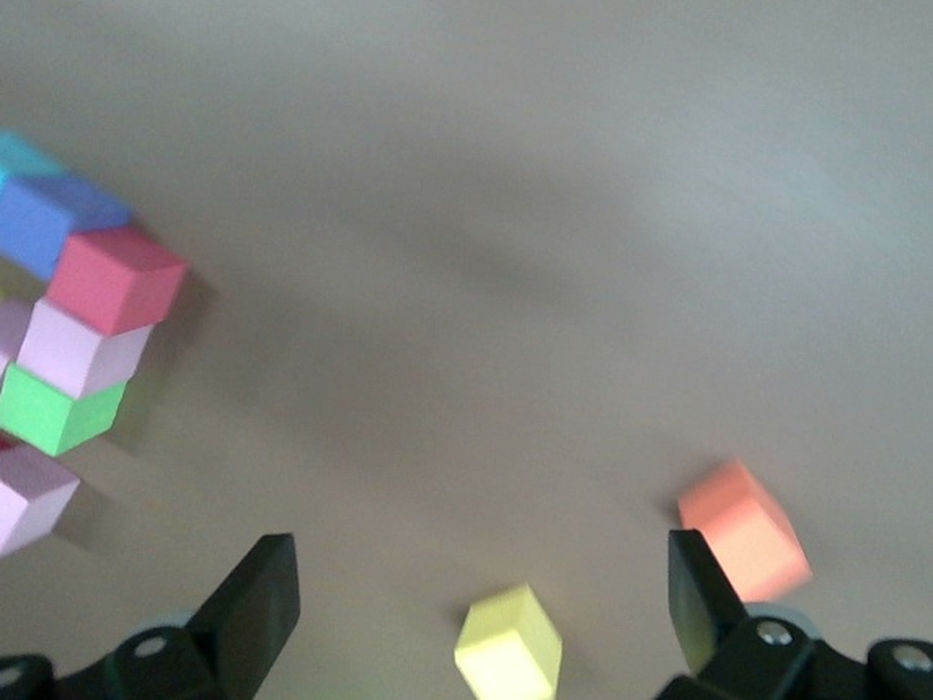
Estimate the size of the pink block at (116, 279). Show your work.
Actual size ≈ 8.6 cm
Edges: (93, 326), (140, 232)
Size in pixels = √((140 − 93)² + (326 − 232)²) = 105 px
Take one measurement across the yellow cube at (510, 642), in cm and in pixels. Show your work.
Actual size ≈ 8.6 cm
Edges: (459, 642), (560, 642)
Size in pixels = 560 − 459 = 101 px
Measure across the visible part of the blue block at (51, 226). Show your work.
Actual size ≈ 9.0 cm
Edges: (26, 270), (81, 177)
Size in pixels = √((81 − 26)² + (270 − 177)²) = 108 px
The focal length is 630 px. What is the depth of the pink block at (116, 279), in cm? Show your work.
Distance from the camera = focal length × actual size / size in pixels = 630 × 8.6 / 105 = 51.6 cm
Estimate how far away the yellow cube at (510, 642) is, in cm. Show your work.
Distance from the camera = focal length × actual size / size in pixels = 630 × 8.6 / 101 = 53.6 cm
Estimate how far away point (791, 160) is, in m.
0.433
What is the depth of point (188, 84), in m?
0.493
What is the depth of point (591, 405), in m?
0.495
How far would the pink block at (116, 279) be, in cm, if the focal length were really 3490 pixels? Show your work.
Distance from the camera = focal length × actual size / size in pixels = 3490 × 8.6 / 105 = 285.8 cm
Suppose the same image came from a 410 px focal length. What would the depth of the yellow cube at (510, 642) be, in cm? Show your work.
Distance from the camera = focal length × actual size / size in pixels = 410 × 8.6 / 101 = 34.9 cm
